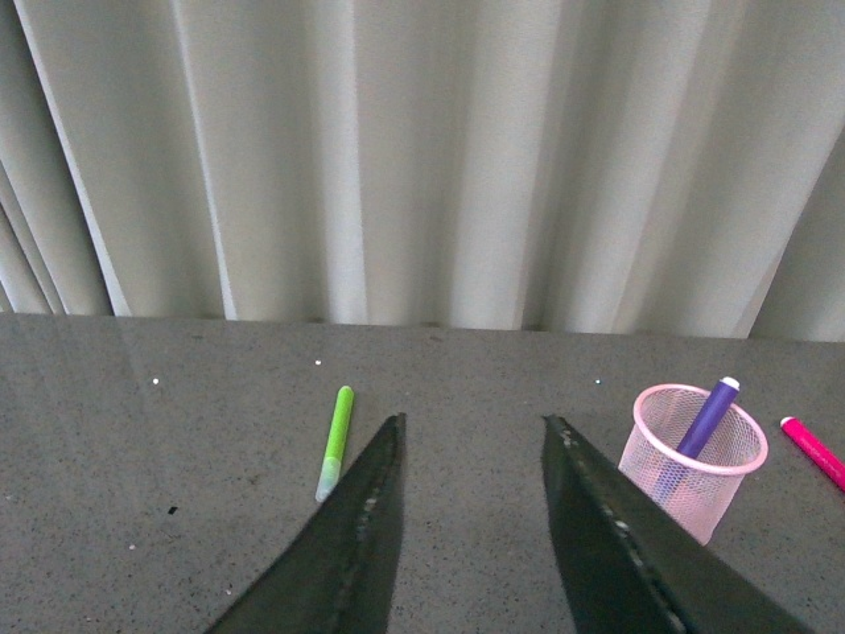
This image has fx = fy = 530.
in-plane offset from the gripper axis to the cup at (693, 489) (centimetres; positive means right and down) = (18, 21)
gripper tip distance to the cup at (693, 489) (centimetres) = 33
